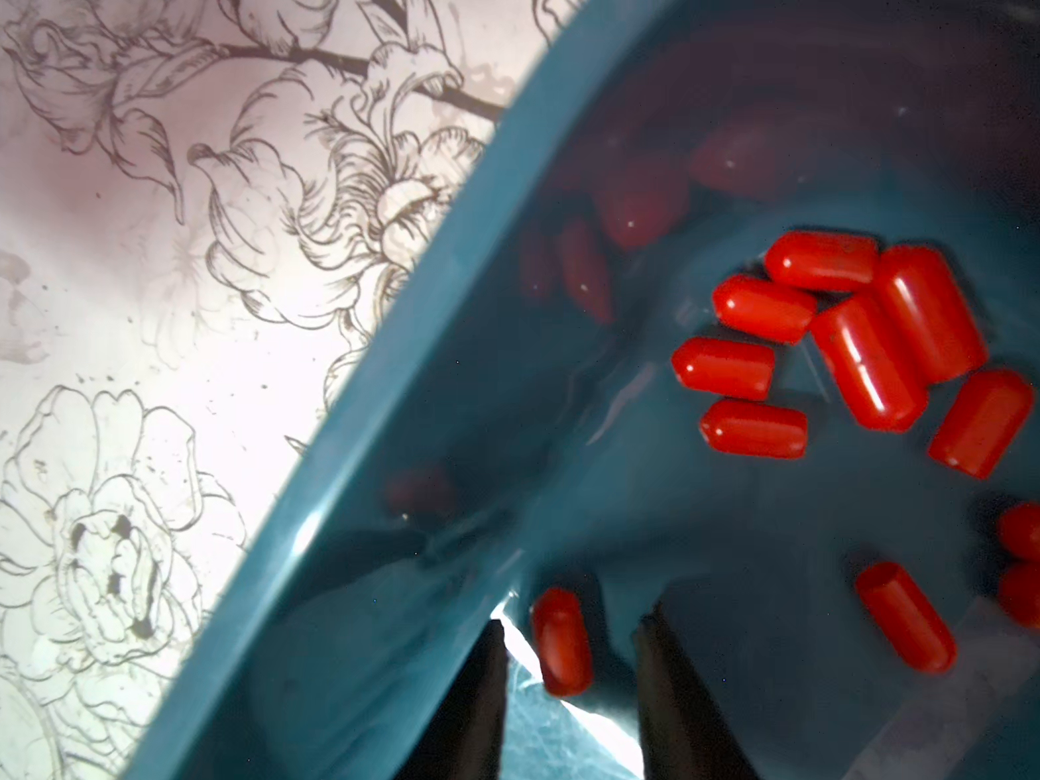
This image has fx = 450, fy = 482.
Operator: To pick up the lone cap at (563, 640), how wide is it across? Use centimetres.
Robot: 1.1 centimetres
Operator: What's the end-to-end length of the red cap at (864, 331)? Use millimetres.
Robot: 24 millimetres
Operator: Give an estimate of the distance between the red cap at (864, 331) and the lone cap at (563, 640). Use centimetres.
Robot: 8.1 centimetres
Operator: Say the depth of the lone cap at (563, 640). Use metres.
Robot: 0.093 metres
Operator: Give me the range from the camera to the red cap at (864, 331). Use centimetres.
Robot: 7.9 centimetres
